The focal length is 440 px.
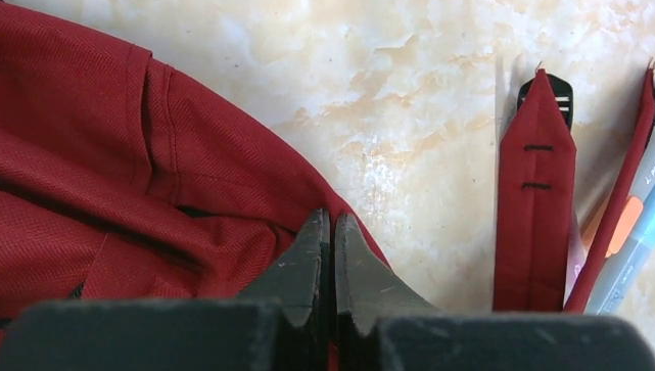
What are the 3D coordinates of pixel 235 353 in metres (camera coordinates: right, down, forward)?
(-0.007, 0.012, 0.032)

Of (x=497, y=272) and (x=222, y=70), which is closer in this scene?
(x=222, y=70)

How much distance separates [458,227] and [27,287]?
0.744ft

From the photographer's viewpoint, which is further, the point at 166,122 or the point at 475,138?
the point at 475,138

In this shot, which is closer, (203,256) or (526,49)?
(203,256)

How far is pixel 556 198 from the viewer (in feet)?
0.877

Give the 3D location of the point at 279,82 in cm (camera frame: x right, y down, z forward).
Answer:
(-2.6, -5.6, 23.6)

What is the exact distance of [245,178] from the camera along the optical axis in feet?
0.629

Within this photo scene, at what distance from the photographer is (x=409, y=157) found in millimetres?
263

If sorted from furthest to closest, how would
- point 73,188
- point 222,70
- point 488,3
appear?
1. point 488,3
2. point 222,70
3. point 73,188

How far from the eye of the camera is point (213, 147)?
19.1cm

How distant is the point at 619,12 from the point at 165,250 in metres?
0.323

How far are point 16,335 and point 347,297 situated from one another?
0.175ft

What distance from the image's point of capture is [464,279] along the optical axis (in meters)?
0.284

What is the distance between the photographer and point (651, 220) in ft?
0.980

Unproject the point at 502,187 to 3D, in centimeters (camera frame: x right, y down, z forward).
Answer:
(11.1, 0.1, 28.0)

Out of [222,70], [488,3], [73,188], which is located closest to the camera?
[73,188]

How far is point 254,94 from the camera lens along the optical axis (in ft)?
0.767

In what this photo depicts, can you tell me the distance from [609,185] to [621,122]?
45mm

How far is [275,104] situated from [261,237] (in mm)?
78

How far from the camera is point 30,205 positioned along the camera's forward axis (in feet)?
0.574

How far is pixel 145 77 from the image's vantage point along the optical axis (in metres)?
0.187

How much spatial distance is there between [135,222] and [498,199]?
0.701 feet
